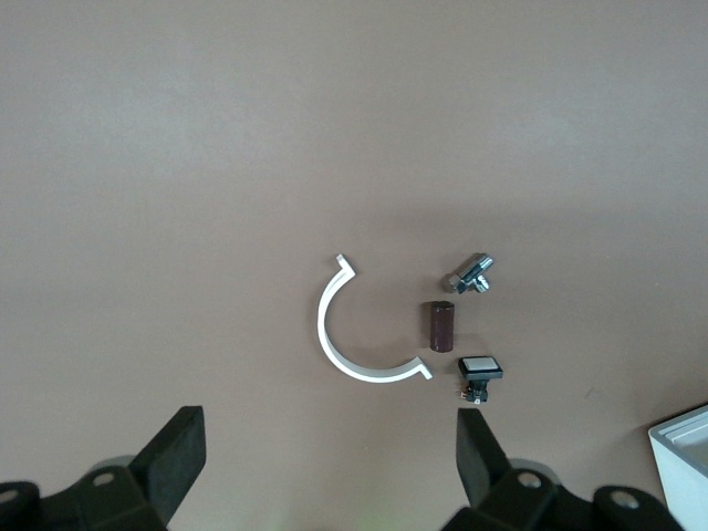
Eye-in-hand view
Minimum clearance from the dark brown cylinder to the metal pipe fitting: 0.6 in
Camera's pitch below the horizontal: 76°
